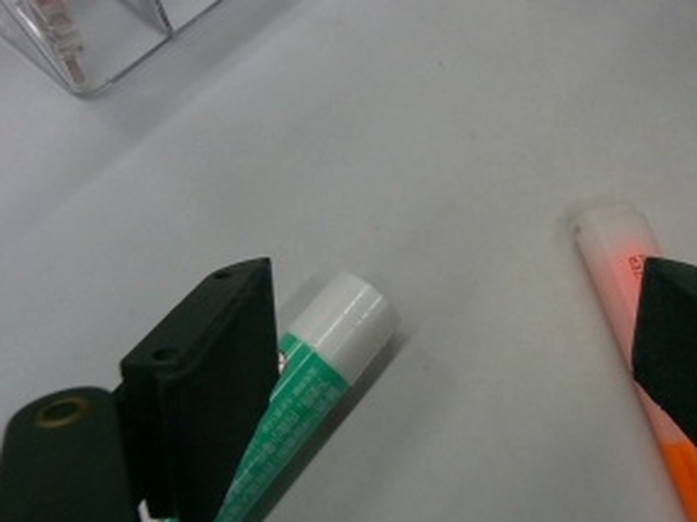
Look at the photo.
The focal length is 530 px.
Determine whether the green-and-white glue stick near x=312, y=379 or pixel x=195, y=518 is closer to the camera.
Answer:
pixel x=195, y=518
Where along the depth axis is pixel x=455, y=98, counting from the camera? Round it.
Answer:
21 cm
Depth reading at pixel x=355, y=151? Round it.
Answer:
20 cm
what depth is pixel x=384, y=435 at
Round it.
Answer:
17 cm
I'd like the distance from the camera to pixel x=686, y=166. Round it.
Answer:
20 cm
From where this photo was taken, how far away is pixel x=336, y=74? Round it.
Answer:
21 cm
How far is pixel x=460, y=115 from me, looking through this camera? Round it.
Answer:
21 cm
From pixel x=355, y=151, how far is the green-and-white glue stick near x=312, y=379? Round it.
Answer:
9 cm
